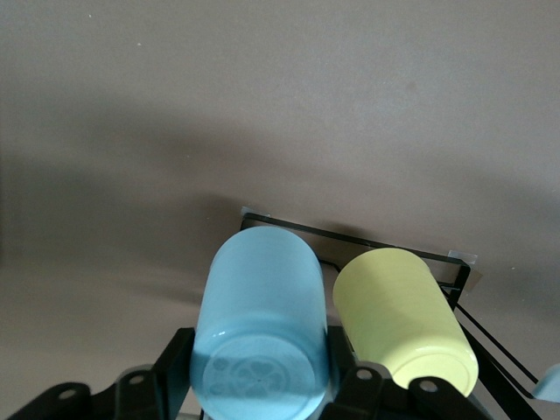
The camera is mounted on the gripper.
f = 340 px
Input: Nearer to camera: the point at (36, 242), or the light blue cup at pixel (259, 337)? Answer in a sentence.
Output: Between the light blue cup at pixel (259, 337) and the point at (36, 242), the nearer to the camera turns out to be the light blue cup at pixel (259, 337).
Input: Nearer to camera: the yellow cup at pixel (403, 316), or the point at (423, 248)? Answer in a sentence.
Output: Between the point at (423, 248) and the yellow cup at pixel (403, 316), the nearer to the camera turns out to be the yellow cup at pixel (403, 316).
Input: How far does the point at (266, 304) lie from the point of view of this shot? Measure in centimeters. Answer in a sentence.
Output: The camera sees the point at (266, 304) at a depth of 14.1 centimeters.
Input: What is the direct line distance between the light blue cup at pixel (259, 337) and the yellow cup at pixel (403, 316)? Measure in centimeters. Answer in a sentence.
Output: The direct distance between the light blue cup at pixel (259, 337) and the yellow cup at pixel (403, 316) works out to 10.6 centimeters.
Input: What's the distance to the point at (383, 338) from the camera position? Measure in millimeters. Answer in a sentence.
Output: The point at (383, 338) appears at a camera distance of 195 millimeters.
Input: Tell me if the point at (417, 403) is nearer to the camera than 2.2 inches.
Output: nope
